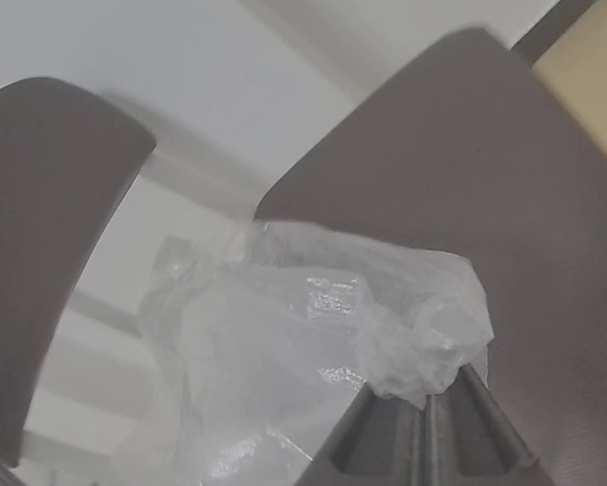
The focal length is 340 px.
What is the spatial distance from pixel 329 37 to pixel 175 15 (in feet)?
1.22

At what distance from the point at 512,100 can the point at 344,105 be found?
0.30 metres

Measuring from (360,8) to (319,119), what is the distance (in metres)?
0.33

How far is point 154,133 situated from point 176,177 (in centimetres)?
7.1

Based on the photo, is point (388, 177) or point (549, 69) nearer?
point (388, 177)

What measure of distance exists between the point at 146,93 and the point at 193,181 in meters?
0.14

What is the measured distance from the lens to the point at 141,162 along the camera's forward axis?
429 millimetres

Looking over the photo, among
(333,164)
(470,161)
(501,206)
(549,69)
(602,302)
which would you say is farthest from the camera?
(549,69)

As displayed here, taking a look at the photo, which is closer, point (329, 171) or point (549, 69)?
point (329, 171)

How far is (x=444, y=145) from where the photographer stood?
22.1 cm

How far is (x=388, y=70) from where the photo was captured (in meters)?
0.68

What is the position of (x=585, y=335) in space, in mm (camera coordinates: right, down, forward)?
(111, 45, 109)

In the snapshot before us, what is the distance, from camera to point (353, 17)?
1.976ft

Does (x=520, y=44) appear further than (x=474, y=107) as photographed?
Yes

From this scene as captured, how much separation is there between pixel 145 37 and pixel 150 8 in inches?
1.45

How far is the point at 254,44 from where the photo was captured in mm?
396

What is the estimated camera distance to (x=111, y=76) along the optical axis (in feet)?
1.36

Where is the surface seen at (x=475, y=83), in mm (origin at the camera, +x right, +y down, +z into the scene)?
(128, -122, 218)

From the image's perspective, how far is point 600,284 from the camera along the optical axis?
109mm

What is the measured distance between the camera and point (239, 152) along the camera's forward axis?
50.2cm

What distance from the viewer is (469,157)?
7.75 inches

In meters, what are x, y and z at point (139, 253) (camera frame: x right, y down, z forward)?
(-0.299, 0.026, 0.630)

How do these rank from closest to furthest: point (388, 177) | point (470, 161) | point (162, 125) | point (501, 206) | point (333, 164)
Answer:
point (501, 206), point (470, 161), point (388, 177), point (333, 164), point (162, 125)
